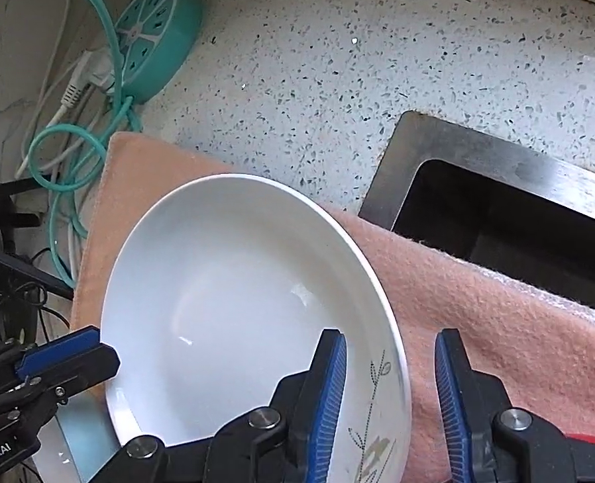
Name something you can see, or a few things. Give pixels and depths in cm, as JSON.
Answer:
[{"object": "steel sink", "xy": [586, 253], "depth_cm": 14.3}, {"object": "plate", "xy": [242, 306], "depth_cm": 18.7}]

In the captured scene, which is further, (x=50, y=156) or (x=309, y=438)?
(x=50, y=156)

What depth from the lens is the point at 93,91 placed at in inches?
15.16

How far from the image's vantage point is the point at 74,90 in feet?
0.946

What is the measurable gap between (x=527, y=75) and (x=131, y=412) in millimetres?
268

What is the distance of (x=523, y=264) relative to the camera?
164 millimetres

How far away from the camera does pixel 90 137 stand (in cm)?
27.8

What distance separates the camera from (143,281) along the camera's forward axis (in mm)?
207

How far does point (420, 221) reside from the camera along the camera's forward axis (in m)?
0.186

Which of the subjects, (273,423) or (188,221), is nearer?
(273,423)

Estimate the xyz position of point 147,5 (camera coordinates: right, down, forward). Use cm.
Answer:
(-14.6, -20.4, 30.4)

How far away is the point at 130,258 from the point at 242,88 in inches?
5.17

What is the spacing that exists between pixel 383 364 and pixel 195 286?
105mm

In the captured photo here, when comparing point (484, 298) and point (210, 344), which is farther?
point (210, 344)

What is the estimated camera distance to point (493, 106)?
0.550 feet

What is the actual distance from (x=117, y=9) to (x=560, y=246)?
1.554ft

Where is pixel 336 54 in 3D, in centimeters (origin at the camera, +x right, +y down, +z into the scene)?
(1.9, -10.8, 21.9)

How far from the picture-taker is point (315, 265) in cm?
16.0
